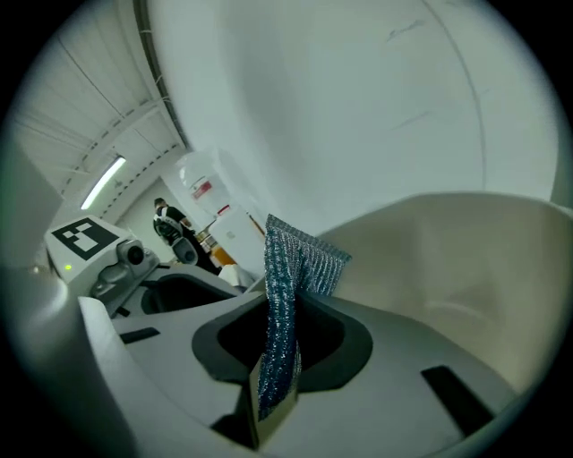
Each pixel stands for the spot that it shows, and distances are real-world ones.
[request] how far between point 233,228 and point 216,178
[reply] 388 millimeters
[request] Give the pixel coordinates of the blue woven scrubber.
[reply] 288,258
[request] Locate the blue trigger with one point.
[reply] This photo doesn't show any blue trigger.
